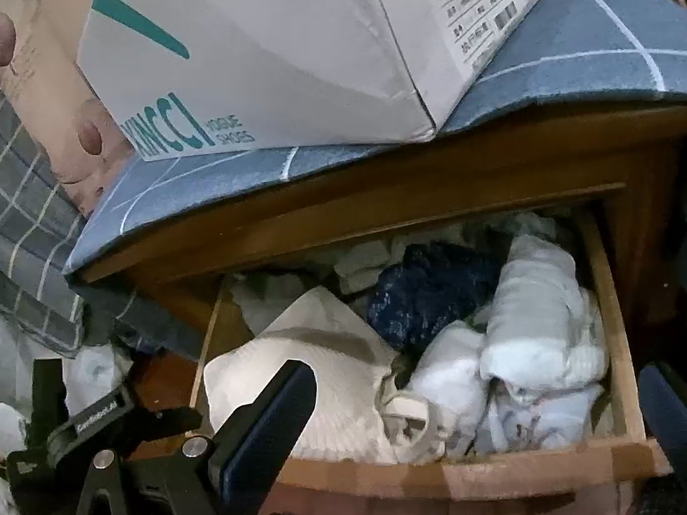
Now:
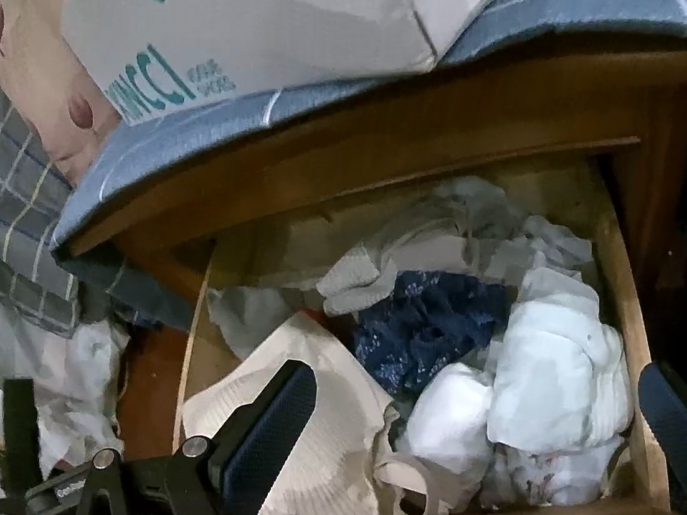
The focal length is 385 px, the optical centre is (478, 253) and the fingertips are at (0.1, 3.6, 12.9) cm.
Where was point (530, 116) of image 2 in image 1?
[523, 170]
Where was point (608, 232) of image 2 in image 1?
[598, 265]
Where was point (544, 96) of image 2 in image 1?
[531, 154]
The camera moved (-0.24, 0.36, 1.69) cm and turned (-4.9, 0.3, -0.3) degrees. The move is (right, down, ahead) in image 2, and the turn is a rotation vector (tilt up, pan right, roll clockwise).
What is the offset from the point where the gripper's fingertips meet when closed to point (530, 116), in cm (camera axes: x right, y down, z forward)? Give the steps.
In image 1: (523, 170)
Lens distortion: too large to triangulate
Estimated depth ≈ 15.8 cm
Right of the camera ≈ 2.2 cm
Down from the camera ≈ -5.9 cm
From the fingertips = (right, down, depth) − fingertips = (2.2, -5.9, 15.8) − (0.1, 3.6, 12.9) = (2.1, -9.5, 2.9) cm
Between the fingers? no
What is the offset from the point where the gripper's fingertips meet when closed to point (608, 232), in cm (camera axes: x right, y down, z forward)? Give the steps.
In image 1: (598, 265)
Lens distortion: too large to triangulate
Estimated depth ≈ 22.9 cm
Right of the camera ≈ 8.1 cm
Down from the camera ≈ -1.3 cm
From the fingertips = (right, down, depth) − fingertips = (8.1, -1.3, 22.9) − (0.1, 3.6, 12.9) = (8.0, -4.9, 10.0) cm
Between the fingers? no
